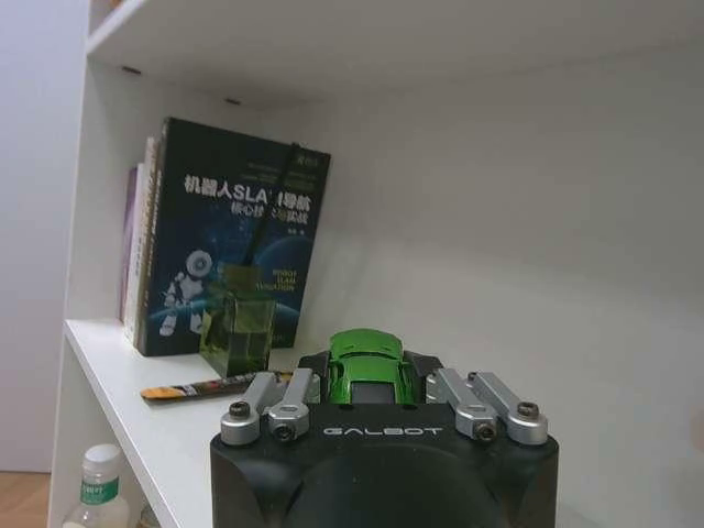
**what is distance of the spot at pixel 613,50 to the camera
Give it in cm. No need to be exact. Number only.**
29

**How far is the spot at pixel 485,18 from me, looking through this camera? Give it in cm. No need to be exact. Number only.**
27

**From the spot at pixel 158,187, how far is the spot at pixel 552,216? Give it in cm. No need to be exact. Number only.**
38

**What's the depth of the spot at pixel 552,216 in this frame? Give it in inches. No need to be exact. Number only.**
13

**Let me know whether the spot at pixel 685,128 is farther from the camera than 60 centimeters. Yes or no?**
No

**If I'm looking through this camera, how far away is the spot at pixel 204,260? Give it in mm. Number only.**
485

